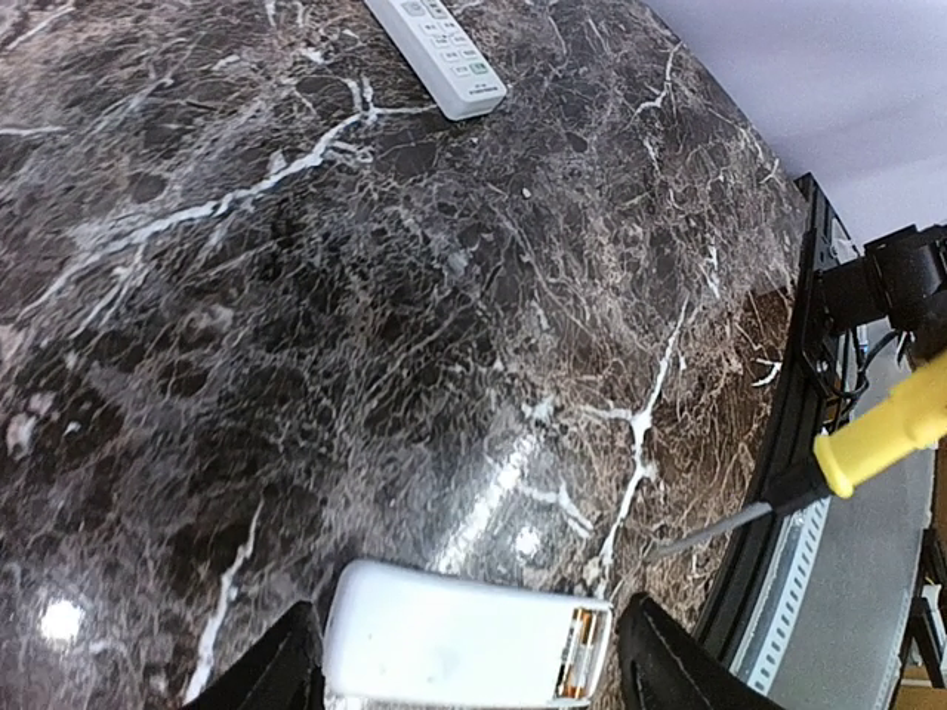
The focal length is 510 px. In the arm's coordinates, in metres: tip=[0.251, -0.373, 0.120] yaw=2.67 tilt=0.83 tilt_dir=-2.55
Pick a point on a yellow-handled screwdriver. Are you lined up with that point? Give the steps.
Yellow-handled screwdriver: at (882, 428)
Going straight down, the gripper lands at: (355, 570)
Offset right in the image ≈ 0.087 m
Offset up in the image ≈ 0.034 m
Image right, in the arm's axes = (cos(yaw), sin(yaw)) = (cos(2.67), sin(2.67)) = (-0.891, 0.454)
Image up, in the arm's axes = (-sin(yaw), cos(yaw)) = (-0.454, -0.891)
Move = offset right * image right + offset up * image up = 0.087 * (-0.891, 0.454) + 0.034 * (-0.454, -0.891) = (-0.093, 0.009) m
New position = tip + move = (0.251, -0.373) + (-0.093, 0.009) = (0.158, -0.364) m
Distance to move = sqrt((-0.093)^2 + 0.009^2) = 0.093 m
Lined up (within 0.02 m)? 0.093 >= 0.02, so no
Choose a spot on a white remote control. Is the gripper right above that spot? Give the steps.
White remote control: at (438, 51)
Going straight down, the gripper lands at: (355, 570)
Offset right in the image ≈ 0.028 m
Offset up in the image ≈ 0.252 m
Image right, in the arm's axes = (cos(yaw), sin(yaw)) = (cos(2.67), sin(2.67)) = (-0.891, 0.454)
Image up, in the arm's axes = (-sin(yaw), cos(yaw)) = (-0.454, -0.891)
Move = offset right * image right + offset up * image up = 0.028 * (-0.891, 0.454) + 0.252 * (-0.454, -0.891) = (-0.139, -0.212) m
New position = tip + move = (0.251, -0.373) + (-0.139, -0.212) = (0.112, -0.585) m
Distance to move = sqrt((-0.139)^2 + (-0.212)^2) = 0.254 m
Lined up (within 0.02 m)? 0.254 >= 0.02, so no
